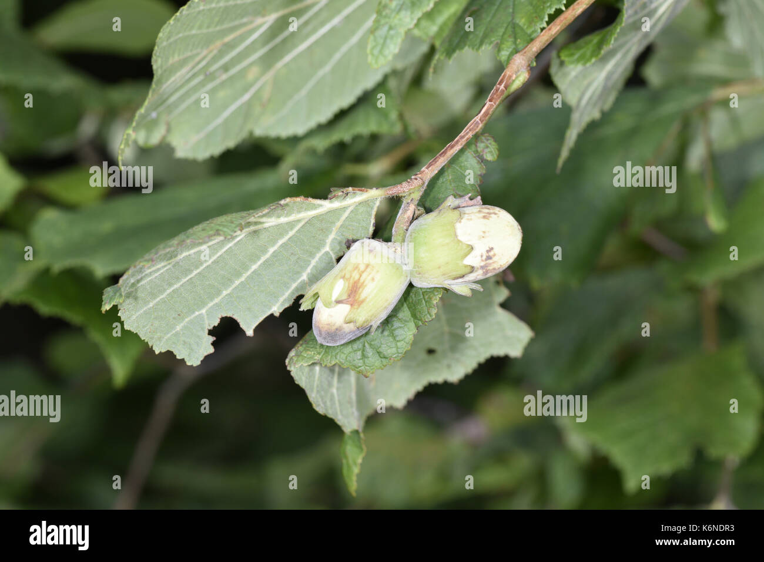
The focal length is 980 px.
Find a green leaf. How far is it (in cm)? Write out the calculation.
Pixel: (236, 270)
Endpoints: (126, 320), (378, 201)
Apparent size = √((378 - 126)² + (320 - 201)²) = 279 px
True size ≈ 5.2 cm
Depth = focal length · true size / apparent size = 980 · 5.2 / 279 = 18.3 cm
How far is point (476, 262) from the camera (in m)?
0.17
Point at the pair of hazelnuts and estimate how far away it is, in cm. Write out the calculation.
Pixel: (413, 261)
Endpoints: (300, 308), (514, 220)
Apparent size = √((514 - 300)² + (308 - 220)²) = 231 px
True size ≈ 4.0 cm
Depth = focal length · true size / apparent size = 980 · 4.0 / 231 = 17.0 cm
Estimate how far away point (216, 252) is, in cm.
18.0
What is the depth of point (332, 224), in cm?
18.3
